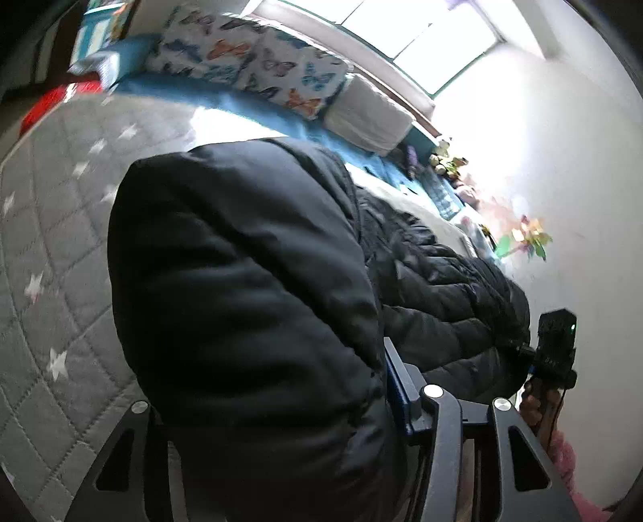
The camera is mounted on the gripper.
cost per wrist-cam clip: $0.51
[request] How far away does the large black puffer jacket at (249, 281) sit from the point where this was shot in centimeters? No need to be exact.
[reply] Around 6 centimeters.
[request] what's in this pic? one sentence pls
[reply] A gripper is at a black quilted puffer garment over a bed with a star-patterned grey cover, with pillows by a window behind it.
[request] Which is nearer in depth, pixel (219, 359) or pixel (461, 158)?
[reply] Pixel (219, 359).
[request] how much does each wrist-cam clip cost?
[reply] $0.51
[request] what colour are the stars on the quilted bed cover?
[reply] White
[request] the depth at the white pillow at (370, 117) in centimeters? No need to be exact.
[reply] Around 142 centimeters.
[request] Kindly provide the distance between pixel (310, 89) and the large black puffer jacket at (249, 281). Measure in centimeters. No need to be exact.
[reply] Around 165 centimeters.
